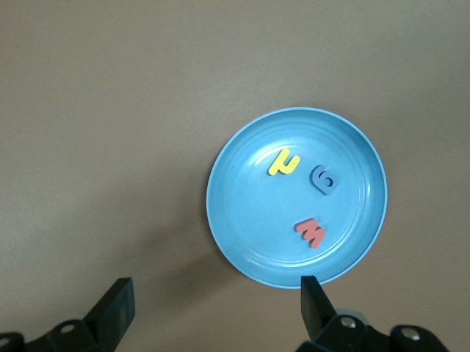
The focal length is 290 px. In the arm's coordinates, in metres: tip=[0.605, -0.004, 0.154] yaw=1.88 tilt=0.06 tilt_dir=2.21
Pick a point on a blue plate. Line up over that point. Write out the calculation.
Blue plate: pixel (242, 242)
Spot straight below the gripper: (217, 221)
Offset right in the picture ≈ 0.028 m
Offset up in the picture ≈ -0.028 m
Picture right, in the arm's axes = (cos(yaw), sin(yaw)) = (cos(1.88), sin(1.88)) = (-0.304, 0.953)
Picture up, in the arm's axes = (-sin(yaw), cos(yaw)) = (-0.953, -0.304)
Move = offset right · picture right + offset up · picture up = 0.028 · (-0.304, 0.953) + (-0.028) · (-0.953, -0.304) = (0.018, 0.035) m
Target = tip + move = (0.605, -0.004) + (0.018, 0.035) = (0.623, 0.031) m
Distance to move = √(0.018² + 0.035²) = 0.039 m
Lined up already (within 0.02 m)? 0.039 ≥ 0.02, so no
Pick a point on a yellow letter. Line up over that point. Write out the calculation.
Yellow letter: pixel (280, 161)
Spot straight below the gripper: (217, 221)
Offset right in the picture ≈ 0.070 m
Offset up in the picture ≈ 0.062 m
Picture right, in the arm's axes = (cos(yaw), sin(yaw)) = (cos(1.88), sin(1.88)) = (-0.304, 0.953)
Picture up, in the arm's axes = (-sin(yaw), cos(yaw)) = (-0.953, -0.304)
Move = offset right · picture right + offset up · picture up = 0.070 · (-0.304, 0.953) + 0.062 · (-0.953, -0.304) = (-0.080, 0.048) m
Target = tip + move = (0.605, -0.004) + (-0.080, 0.048) = (0.525, 0.044) m
Distance to move = √((-0.080)² + 0.048²) = 0.093 m
Lined up already (within 0.02 m)? 0.093 ≥ 0.02, so no
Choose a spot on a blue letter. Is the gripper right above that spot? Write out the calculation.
Blue letter: pixel (324, 178)
Spot straight below the gripper: (217, 221)
Offset right in the picture ≈ 0.119 m
Offset up in the picture ≈ 0.042 m
Picture right, in the arm's axes = (cos(yaw), sin(yaw)) = (cos(1.88), sin(1.88)) = (-0.304, 0.953)
Picture up, in the arm's axes = (-sin(yaw), cos(yaw)) = (-0.953, -0.304)
Move = offset right · picture right + offset up · picture up = 0.119 · (-0.304, 0.953) + 0.042 · (-0.953, -0.304) = (-0.076, 0.101) m
Target = tip + move = (0.605, -0.004) + (-0.076, 0.101) = (0.529, 0.097) m
Distance to move = √((-0.076)² + 0.101²) = 0.126 m
Lined up (within 0.02 m)? 0.126 ≥ 0.02, so no
